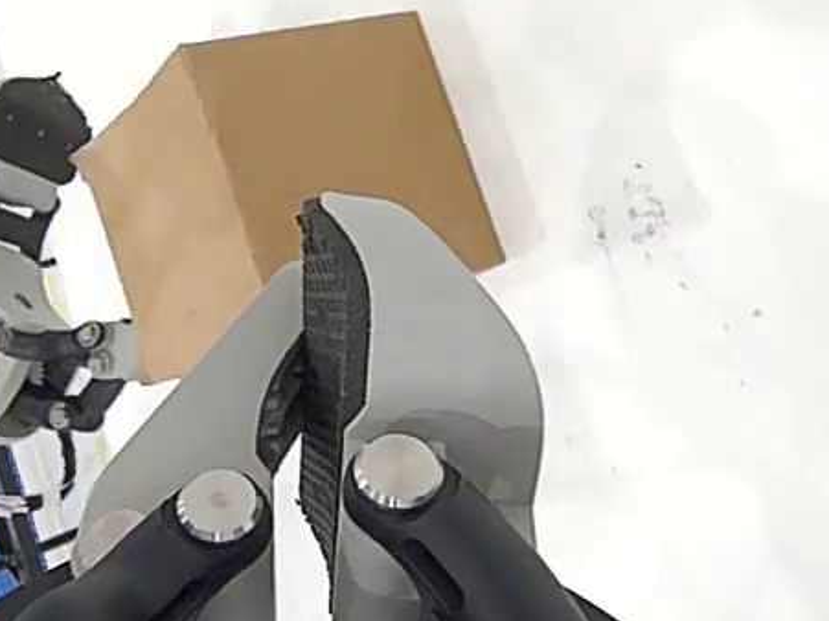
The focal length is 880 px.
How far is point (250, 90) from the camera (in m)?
0.229
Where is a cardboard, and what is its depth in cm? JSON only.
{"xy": [204, 177], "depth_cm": 23.0}
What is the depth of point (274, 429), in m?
0.110
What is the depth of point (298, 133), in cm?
23.5
